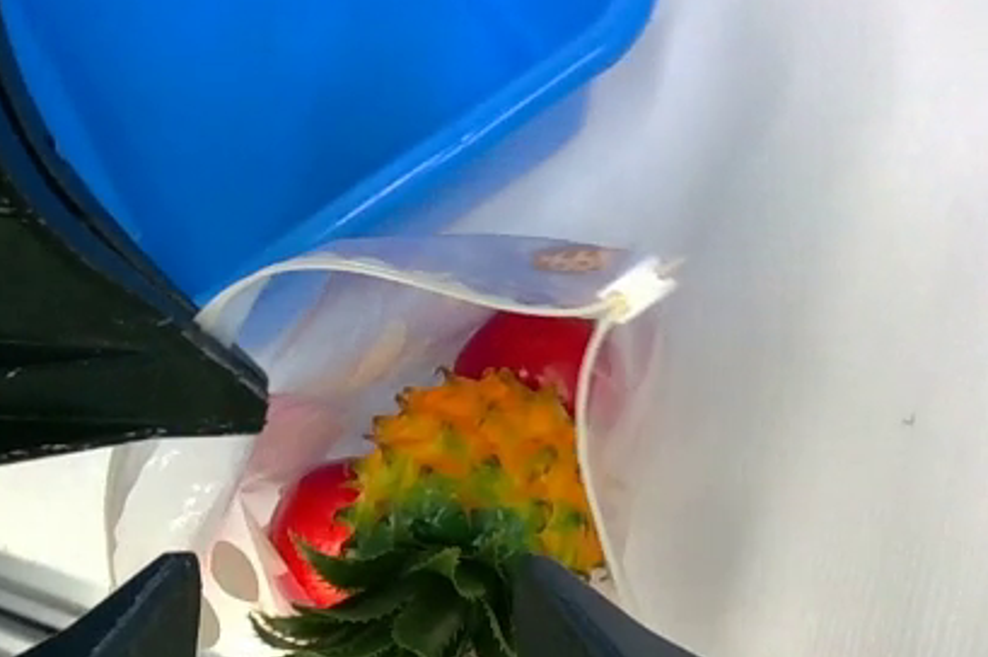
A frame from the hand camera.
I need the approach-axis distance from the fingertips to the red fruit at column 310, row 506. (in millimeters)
Around 126mm
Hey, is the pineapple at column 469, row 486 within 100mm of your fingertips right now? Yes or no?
No
